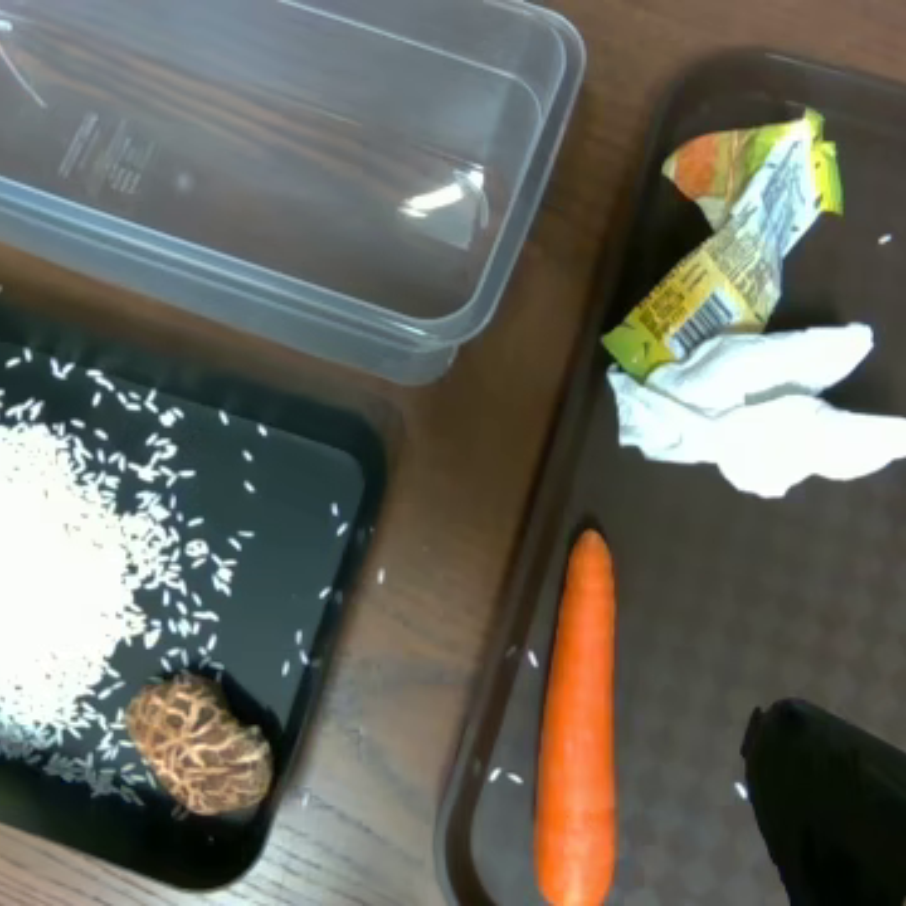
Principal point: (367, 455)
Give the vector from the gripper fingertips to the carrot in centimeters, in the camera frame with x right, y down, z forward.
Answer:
(7.8, 10.5, 20.4)
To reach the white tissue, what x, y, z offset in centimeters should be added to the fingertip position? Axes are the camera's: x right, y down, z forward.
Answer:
(14.5, -5.1, 23.1)
